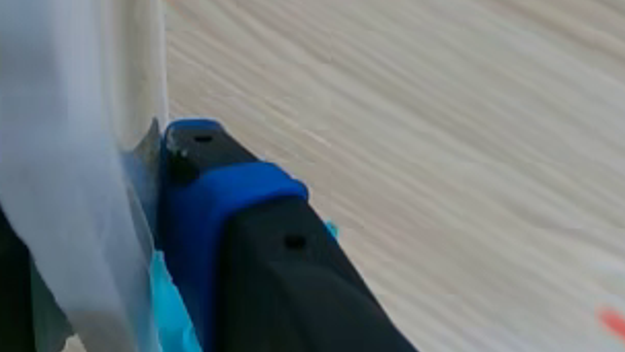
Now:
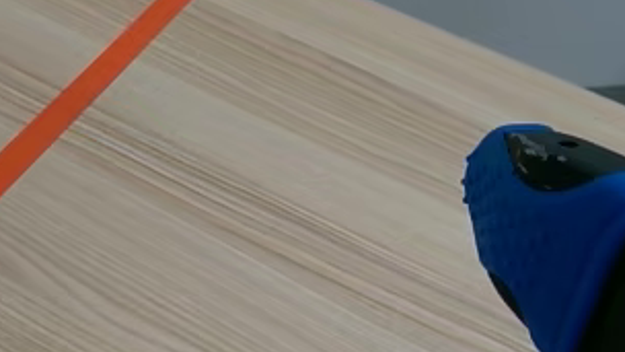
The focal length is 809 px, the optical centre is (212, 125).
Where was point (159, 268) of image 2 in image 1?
[390, 28]
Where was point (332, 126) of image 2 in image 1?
out of view
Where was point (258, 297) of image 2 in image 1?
[527, 75]
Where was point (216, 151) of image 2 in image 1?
out of view
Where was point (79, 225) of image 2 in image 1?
out of view
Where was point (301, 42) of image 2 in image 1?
out of view
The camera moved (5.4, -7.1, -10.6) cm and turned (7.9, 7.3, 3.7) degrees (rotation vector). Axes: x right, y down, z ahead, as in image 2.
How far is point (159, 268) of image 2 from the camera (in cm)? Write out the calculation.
Match in image 1: (390, 28)
Lens distortion: small
With the camera's turn undone = (390, 28) rotated by (-7.9, -7.3, -3.7) degrees = (280, 133)
Parallax in y = 133 − 268 = -135 px
Pixels from centre = 133 − 125 = 8 px
Depth = (focal length × move down − pixels from centre × move ahead) / parallax = (809 × (-7.1) − 8 × (-10.6)) / (-135) = (-5743.9 − (-84.8)) / (-135) = -5659.1 / (-135) = 41.9 cm
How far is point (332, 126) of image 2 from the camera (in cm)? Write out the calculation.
Match in image 1: out of view, so can't triangulate
Depth by eye ≈ 49.9 cm
